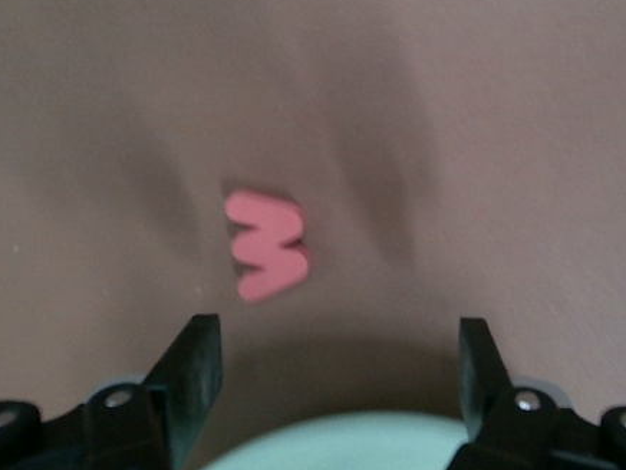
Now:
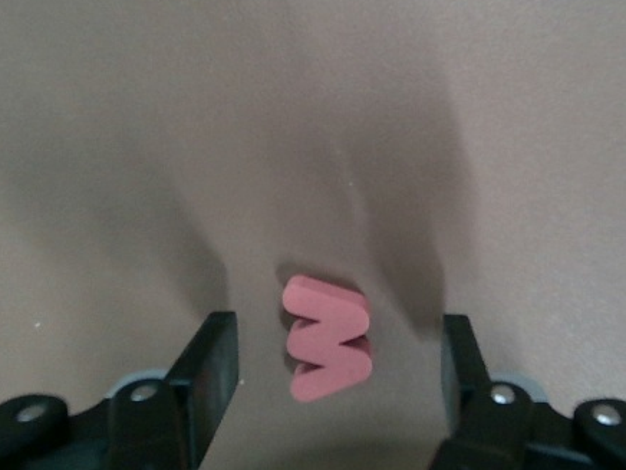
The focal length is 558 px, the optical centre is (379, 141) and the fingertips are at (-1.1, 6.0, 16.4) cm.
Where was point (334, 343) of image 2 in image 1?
[272, 247]
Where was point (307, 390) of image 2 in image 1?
[252, 290]
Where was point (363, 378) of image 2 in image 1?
[301, 278]
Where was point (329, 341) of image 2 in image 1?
[268, 245]
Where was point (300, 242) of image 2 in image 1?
[243, 162]
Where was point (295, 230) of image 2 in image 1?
[238, 154]
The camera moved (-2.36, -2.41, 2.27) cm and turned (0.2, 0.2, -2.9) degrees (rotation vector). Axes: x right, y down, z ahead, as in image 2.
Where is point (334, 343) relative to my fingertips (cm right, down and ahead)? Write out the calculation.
Same point in image 1: (272, 247)
Lens distortion: small
Without the rotation = (272, 247) rotated by (-0.2, -0.2, 2.9) degrees = (265, 243)
Parallax in y = 243 - 343 = -100 px
Pixels from centre = 243 - 141 = 102 px
Depth = (focal length * move down - pixels from centre * move ahead) / parallax = (558 * (-2.41) - 102 * 2.27) / (-100) = (-1344.78 - 231.54) / (-100) = -1576.32 / (-100) = 15.8 cm
Right of the camera = (x - centre x) * depth / focal length = (334 - 379) * 15.8 / 558 = -1.3 cm
Down from the camera = (y - centre y) * depth / focal length = (343 - 141) * 15.8 / 558 = 5.7 cm
Offset = (right, down, depth) - fingertips = (-1.3, 5.7, 15.8) - (-1.1, 6.0, 16.4) = (-0.2, -0.3, -0.6) cm
Would the fingertips close on that exact spot? yes
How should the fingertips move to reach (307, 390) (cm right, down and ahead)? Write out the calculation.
Same point in image 1: (252, 290)
Lens distortion: small
Without the rotation = (252, 290) rotated by (-0.2, -0.2, 2.9) degrees = (242, 286)
Parallax in y = 286 - 390 = -104 px
Pixels from centre = 286 - 141 = 145 px
Depth = (focal length * move down - pixels from centre * move ahead) / parallax = (558 * (-2.41) - 145 * 2.27) / (-104) = (-1344.78 - 329.15) / (-104) = -1673.93 / (-104) = 16.1 cm
Right of the camera = (x - centre x) * depth / focal length = (307 - 379) * 16.1 / 558 = -2.1 cm
Down from the camera = (y - centre y) * depth / focal length = (390 - 141) * 16.1 / 558 = 7.2 cm
Offset = (right, down, depth) - fingertips = (-2.1, 7.2, 16.1) - (-1.1, 6.0, 16.4) = (-1.0, 1.2, -0.3) cm
Would the fingertips close on that exact spot? maybe
